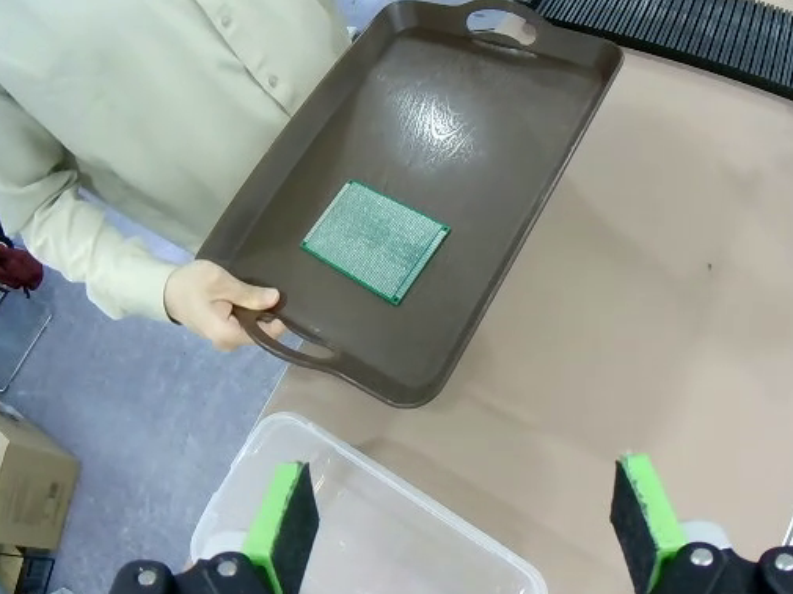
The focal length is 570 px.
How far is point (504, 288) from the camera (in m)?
0.645
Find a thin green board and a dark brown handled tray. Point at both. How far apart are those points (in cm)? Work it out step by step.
Thin green board: at (371, 238), depth ~ 52.4 cm
Dark brown handled tray: at (460, 123), depth ~ 54.7 cm
Gap across the image ~ 14.4 cm
Depth gap = 54.7 - 52.4 = 2.3 cm
Distance = sqrt(gap across the image**2 + depth gap**2) = sqrt(14.4**2 + 2.3**2) = 14.6 cm
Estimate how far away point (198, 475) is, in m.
1.535
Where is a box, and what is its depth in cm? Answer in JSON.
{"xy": [32, 473], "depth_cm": 141.8}
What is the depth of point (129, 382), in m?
1.714
